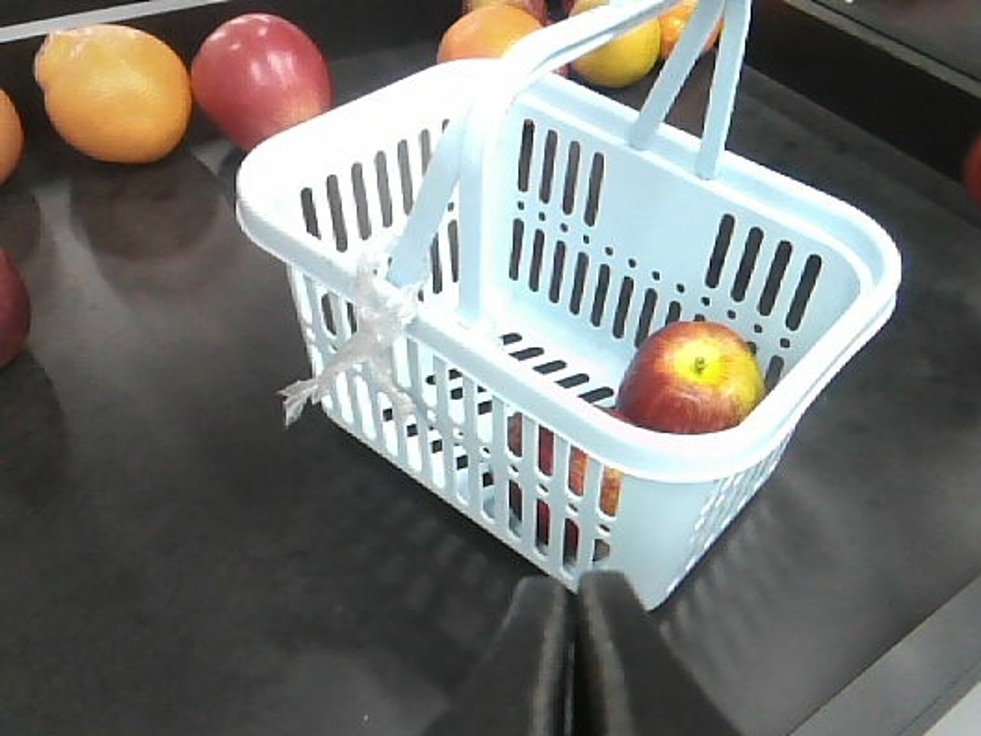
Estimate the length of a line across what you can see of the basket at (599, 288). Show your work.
Real size ~ 24.8 cm
Opposite edges: (356, 436), (784, 177)
Size in pixels = sqrt((784 - 356)**2 + (436 - 177)**2) = 500 px
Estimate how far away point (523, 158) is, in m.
0.533
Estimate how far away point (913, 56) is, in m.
0.756
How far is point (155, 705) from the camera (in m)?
0.391
